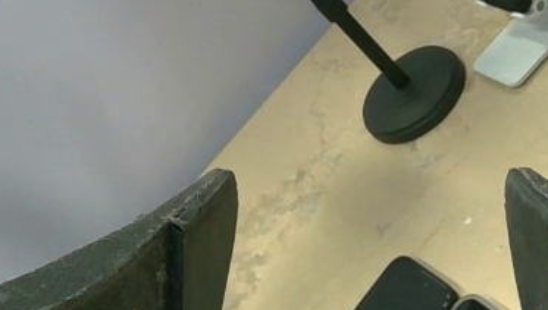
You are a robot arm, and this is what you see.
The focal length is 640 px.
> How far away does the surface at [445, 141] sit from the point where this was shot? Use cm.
54.4 cm
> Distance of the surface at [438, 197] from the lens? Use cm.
51.2 cm
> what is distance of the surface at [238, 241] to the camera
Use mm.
683 mm
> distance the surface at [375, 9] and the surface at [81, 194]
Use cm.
42.4 cm
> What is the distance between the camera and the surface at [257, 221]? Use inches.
26.8 in
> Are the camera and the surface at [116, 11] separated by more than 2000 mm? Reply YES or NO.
NO
